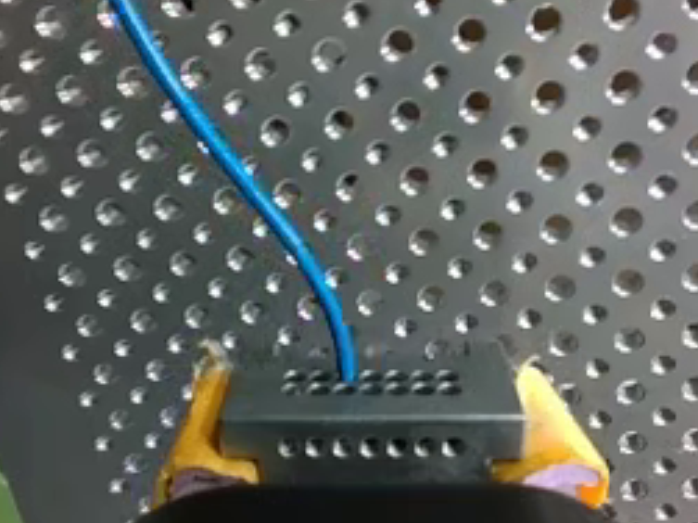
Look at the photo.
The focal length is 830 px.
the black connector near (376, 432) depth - 11 cm.
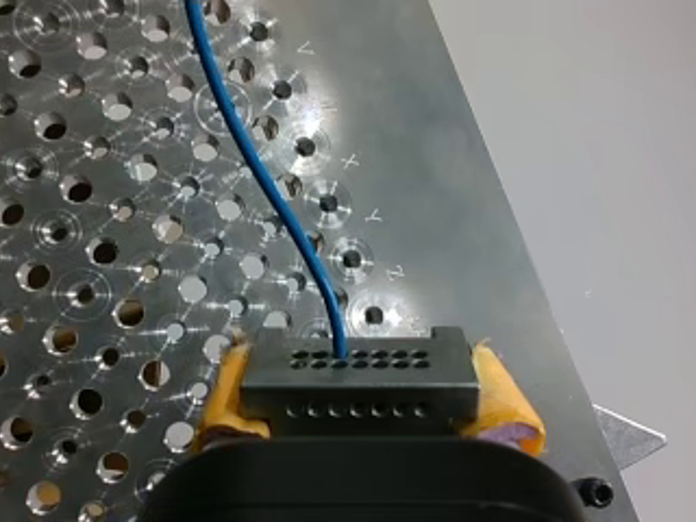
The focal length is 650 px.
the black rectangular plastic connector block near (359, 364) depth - 11 cm.
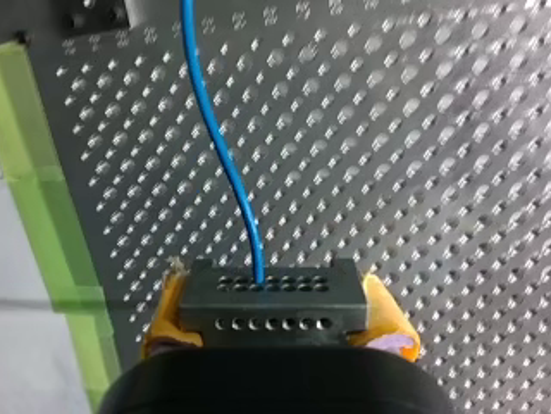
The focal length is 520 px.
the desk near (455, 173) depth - 33 cm.
